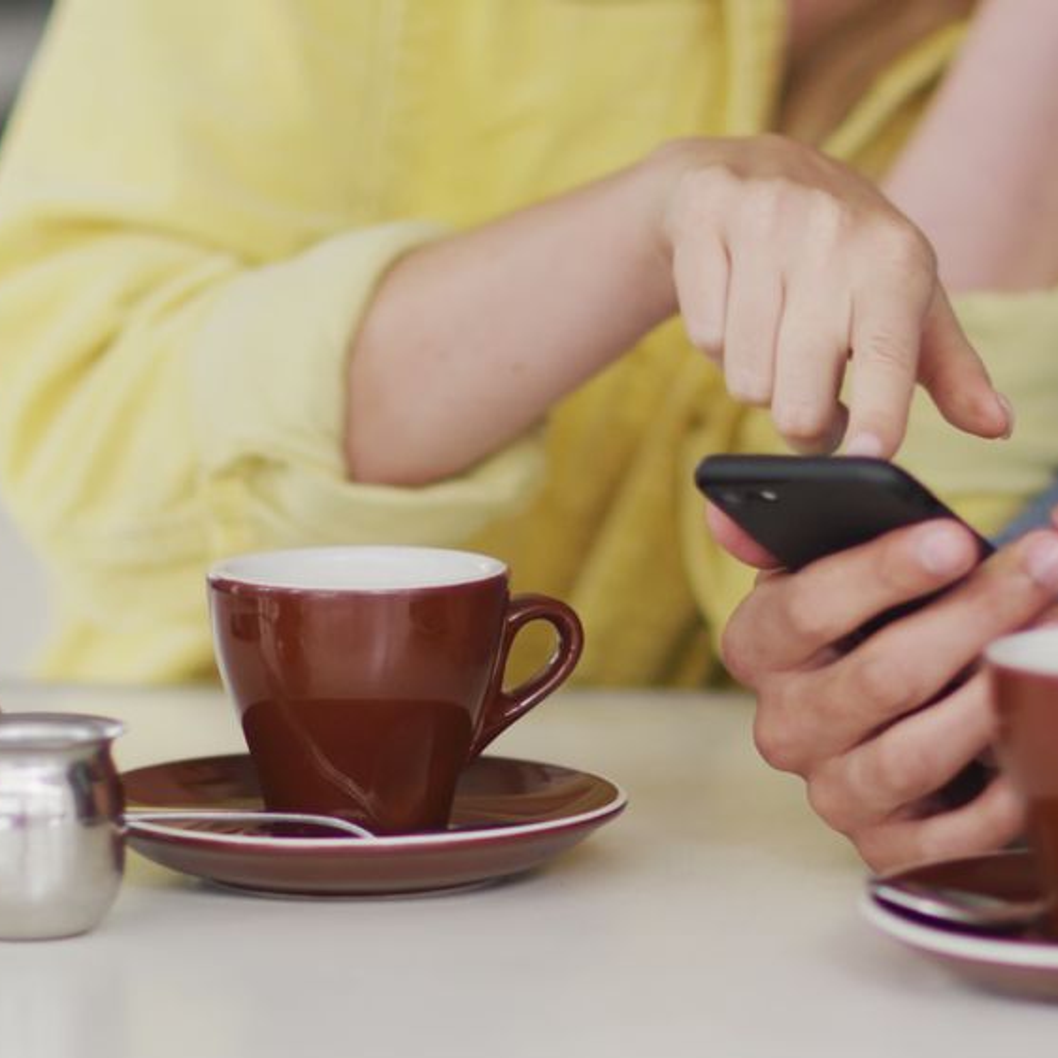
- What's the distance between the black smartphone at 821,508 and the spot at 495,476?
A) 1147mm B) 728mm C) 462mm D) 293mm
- C)
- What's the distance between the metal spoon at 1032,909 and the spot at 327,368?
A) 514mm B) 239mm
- A)
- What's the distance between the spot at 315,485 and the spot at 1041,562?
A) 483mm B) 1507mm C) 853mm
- A)
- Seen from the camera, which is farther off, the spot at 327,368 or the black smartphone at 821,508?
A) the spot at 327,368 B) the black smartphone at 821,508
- A)
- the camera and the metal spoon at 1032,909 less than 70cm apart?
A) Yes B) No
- B)
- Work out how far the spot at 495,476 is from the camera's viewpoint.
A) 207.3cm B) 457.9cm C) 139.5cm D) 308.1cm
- C)
